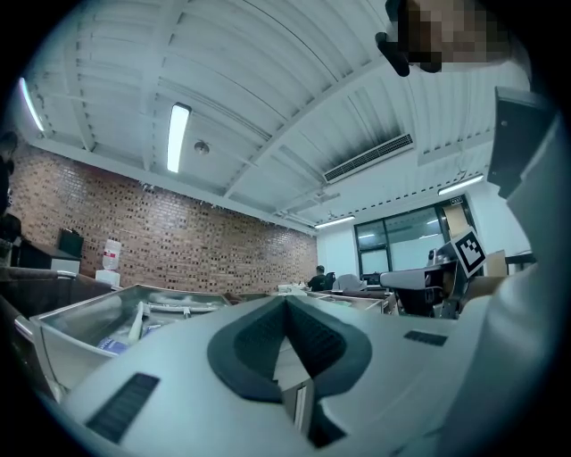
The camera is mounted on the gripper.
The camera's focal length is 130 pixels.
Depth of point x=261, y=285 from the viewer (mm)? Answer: About 3904 mm
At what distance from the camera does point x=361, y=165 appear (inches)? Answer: About 83.1 in
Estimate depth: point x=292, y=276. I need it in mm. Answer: About 4857 mm
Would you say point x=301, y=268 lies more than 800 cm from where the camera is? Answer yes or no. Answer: No
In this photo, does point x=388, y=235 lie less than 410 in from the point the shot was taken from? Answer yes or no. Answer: Yes
